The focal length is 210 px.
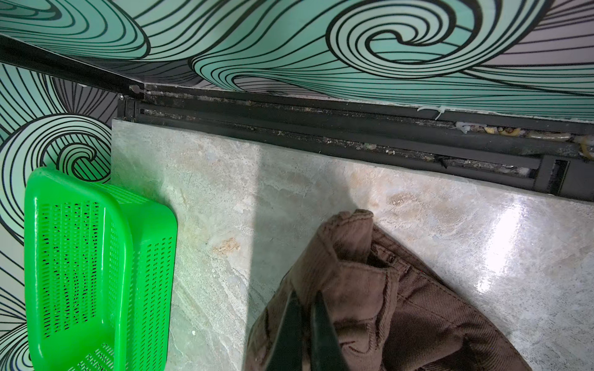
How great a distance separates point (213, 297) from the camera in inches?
13.11

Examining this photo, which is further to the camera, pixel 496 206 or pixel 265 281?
pixel 265 281

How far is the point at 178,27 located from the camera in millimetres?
180

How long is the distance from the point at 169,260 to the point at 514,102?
477mm

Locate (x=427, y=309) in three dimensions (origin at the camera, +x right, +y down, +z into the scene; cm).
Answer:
(12.1, 11.8, 20.7)

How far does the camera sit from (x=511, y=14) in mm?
105

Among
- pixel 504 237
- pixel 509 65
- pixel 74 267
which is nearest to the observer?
pixel 509 65

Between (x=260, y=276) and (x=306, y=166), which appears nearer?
(x=306, y=166)

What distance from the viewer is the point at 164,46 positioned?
0.728ft

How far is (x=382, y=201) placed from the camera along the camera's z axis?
22.8 cm

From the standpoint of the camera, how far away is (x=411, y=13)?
0.383ft

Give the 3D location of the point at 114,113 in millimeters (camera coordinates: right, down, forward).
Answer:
(-384, -132, 419)

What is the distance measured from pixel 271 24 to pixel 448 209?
0.218 metres

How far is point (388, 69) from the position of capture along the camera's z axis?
182 mm

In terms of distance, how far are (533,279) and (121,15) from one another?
1.371 ft

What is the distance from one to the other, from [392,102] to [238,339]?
1.268 feet

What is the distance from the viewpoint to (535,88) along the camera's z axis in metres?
0.165

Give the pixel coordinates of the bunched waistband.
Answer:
[350, 257]
